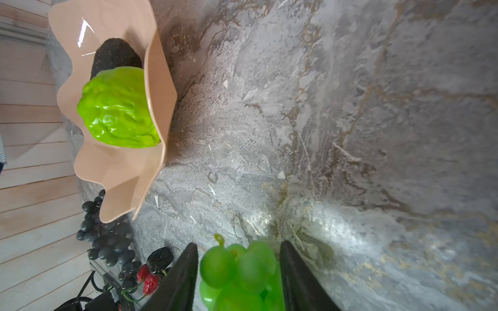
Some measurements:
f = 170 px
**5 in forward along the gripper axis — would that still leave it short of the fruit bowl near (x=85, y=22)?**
Yep.

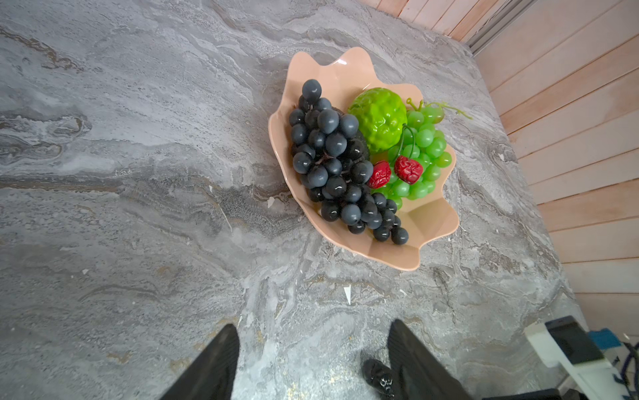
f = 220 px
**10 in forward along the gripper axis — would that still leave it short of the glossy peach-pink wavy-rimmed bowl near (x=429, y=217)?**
Nope.

